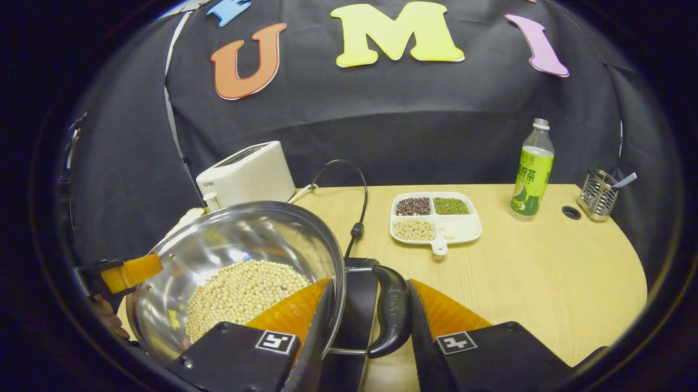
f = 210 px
<question>So how far is point (292,118) from point (245,208)?
1) 41.3 centimetres
2) 20.9 centimetres
3) 81.7 centimetres</question>
<answer>1) 41.3 centimetres</answer>
<question>I need to know: is point (292,118) nearer the camera than point (245,208) is?
1) No
2) Yes</question>
<answer>1) No</answer>
<question>How much distance separates the camera from point (527,257)?
1) 12.0 centimetres
2) 22.1 centimetres</question>
<answer>2) 22.1 centimetres</answer>
